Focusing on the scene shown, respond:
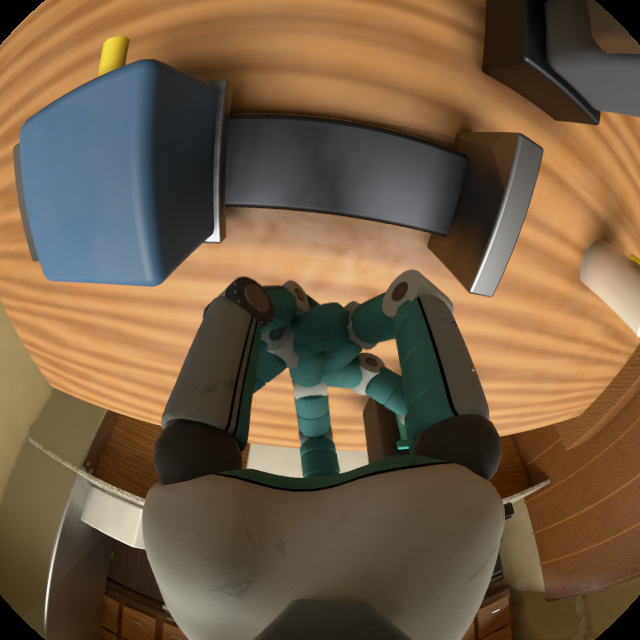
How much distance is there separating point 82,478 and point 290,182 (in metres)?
2.516

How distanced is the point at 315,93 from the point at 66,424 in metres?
2.807

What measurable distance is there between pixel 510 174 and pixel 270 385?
32.9cm

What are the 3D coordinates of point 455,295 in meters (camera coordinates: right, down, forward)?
(0.142, -0.026, 0.239)

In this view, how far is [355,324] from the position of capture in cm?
9.7

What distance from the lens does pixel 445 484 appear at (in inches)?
1.09

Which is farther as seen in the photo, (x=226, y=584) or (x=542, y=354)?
(x=542, y=354)

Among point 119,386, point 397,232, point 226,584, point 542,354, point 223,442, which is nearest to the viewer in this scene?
point 226,584

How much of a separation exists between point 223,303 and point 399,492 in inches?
2.49

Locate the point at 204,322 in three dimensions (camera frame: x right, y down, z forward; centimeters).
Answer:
(-3.2, 0.1, 6.5)

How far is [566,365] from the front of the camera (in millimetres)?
328

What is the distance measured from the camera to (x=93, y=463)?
1.289 m

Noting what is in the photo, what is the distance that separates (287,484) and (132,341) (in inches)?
13.54

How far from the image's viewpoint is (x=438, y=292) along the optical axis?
7.4 cm

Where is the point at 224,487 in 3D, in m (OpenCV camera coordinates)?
(-0.015, 0.027, 0.032)

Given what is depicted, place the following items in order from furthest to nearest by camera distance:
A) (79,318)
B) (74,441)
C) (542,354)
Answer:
1. (74,441)
2. (542,354)
3. (79,318)

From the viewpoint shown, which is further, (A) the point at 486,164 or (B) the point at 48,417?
(B) the point at 48,417

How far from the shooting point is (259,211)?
0.627ft

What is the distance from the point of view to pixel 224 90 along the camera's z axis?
0.340 ft

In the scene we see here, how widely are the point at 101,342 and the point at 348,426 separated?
0.415 metres

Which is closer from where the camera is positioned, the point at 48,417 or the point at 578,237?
the point at 578,237

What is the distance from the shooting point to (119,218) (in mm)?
80

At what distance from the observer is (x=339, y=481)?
38mm
